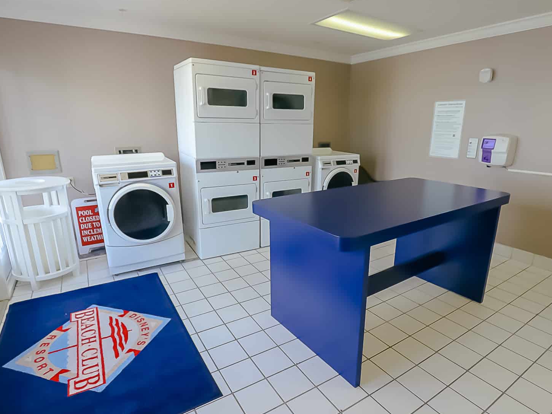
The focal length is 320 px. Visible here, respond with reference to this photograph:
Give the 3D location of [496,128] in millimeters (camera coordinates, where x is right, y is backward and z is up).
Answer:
(2435, -3407, 868)

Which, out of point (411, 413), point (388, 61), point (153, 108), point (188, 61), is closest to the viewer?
point (411, 413)

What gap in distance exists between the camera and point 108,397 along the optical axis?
1.78m

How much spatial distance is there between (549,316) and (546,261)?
3.41ft

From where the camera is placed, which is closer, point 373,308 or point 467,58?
point 373,308

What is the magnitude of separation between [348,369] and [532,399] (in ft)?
3.36

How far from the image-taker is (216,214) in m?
3.49

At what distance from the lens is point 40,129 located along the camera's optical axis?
3328 millimetres

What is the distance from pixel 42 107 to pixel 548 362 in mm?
4736

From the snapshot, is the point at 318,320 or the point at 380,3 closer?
the point at 318,320

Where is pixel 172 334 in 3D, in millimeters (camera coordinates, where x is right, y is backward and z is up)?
(-735, -2297, -915)

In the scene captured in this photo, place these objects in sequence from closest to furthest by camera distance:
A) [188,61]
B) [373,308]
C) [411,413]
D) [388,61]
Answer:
1. [411,413]
2. [373,308]
3. [188,61]
4. [388,61]

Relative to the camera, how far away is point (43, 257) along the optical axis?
2.94 meters

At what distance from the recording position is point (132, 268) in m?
3.21

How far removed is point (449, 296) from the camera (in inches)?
109

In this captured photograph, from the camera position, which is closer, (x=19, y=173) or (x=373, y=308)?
(x=373, y=308)

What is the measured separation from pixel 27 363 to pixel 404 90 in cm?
478

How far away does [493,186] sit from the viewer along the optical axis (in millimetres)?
3520

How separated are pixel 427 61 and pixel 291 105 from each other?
74.6 inches

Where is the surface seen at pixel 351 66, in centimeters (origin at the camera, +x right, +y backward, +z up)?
(123, -511, 226)

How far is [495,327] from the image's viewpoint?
2319 millimetres

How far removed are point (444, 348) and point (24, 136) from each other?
13.7 ft

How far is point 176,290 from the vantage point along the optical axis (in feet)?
9.51
